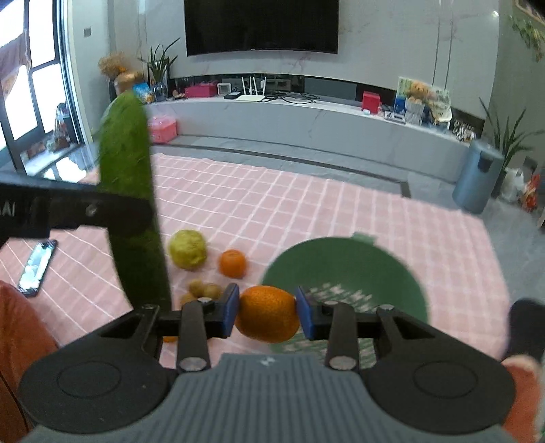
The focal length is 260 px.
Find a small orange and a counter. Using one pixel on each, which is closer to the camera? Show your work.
Small orange: at (232, 263), depth ≈ 35.9 cm
Counter: at (273, 211), depth ≈ 50.1 cm
Compare the depths: 35.9 < 50.1
Closer to the camera: small orange
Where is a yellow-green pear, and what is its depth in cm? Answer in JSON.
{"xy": [188, 249], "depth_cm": 35.0}
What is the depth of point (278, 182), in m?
0.587
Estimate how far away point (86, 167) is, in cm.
181.8
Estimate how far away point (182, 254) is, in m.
0.349
